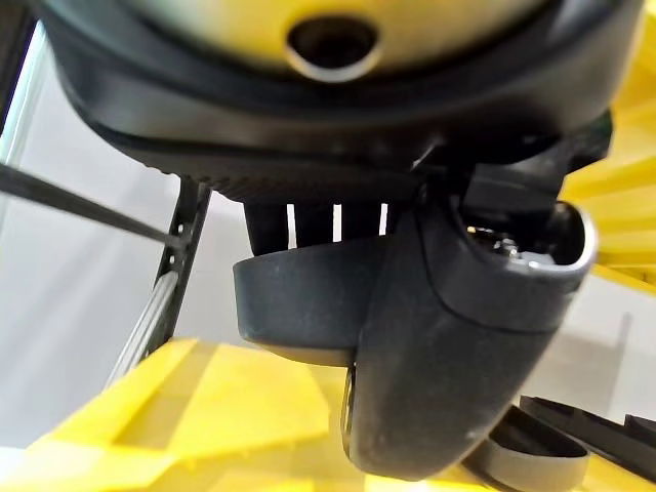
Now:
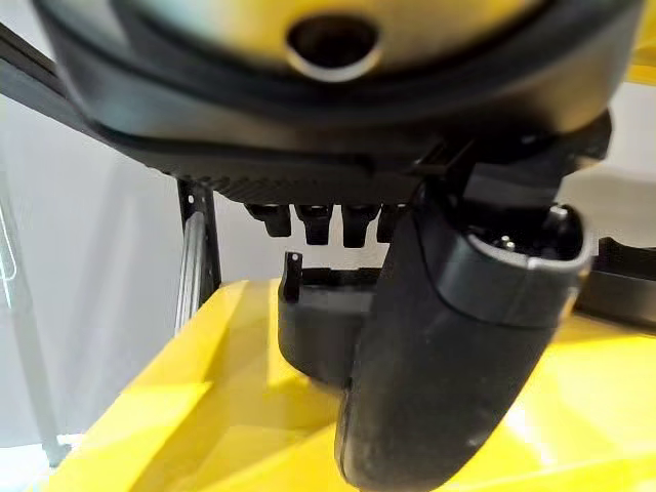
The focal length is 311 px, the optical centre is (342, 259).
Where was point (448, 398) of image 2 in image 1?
on the gripper
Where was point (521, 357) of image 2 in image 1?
on the gripper
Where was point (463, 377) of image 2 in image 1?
on the gripper
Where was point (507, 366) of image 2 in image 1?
on the gripper
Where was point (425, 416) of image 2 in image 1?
on the gripper
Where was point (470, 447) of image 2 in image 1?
on the gripper
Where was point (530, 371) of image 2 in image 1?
on the gripper
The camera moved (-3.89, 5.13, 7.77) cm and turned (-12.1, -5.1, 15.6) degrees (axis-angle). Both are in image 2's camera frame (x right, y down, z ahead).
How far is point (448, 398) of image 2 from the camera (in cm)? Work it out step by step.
Match in image 1: it moves with the camera, so can't triangulate
Depth ≈ 7.0 cm
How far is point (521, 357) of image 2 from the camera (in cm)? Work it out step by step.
Match in image 1: it moves with the camera, so can't triangulate
Depth ≈ 6.3 cm
